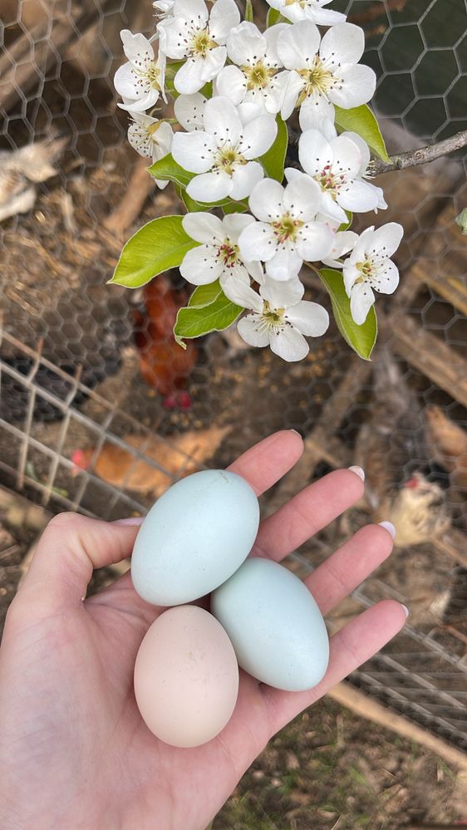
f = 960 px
From the viewpoint of this shot, is the egg @ (186, 677) under 260 millimetres away? Return a boolean.
False
Depth to the blue-green egg @ (194, 537), please. Roughly is fine.
376 millimetres
Does the white blossom @ (224, 152) appear closer to the camera than the spot at pixel (297, 626) in this picture? Return a boolean.
True
I'd like to know how much farther the spot at pixel (413, 52) is than the spot at pixel (259, 134) from where the camera is. Roughly is fine.
164 millimetres
In three-dimensional space, how far apart are the blue-green egg @ (194, 537) and the egg @ (186, 677)? Roughly is fine.
53 millimetres
How far off is the spot at pixel (113, 189) from whoever took this picture? Roughly is fine.
552 millimetres
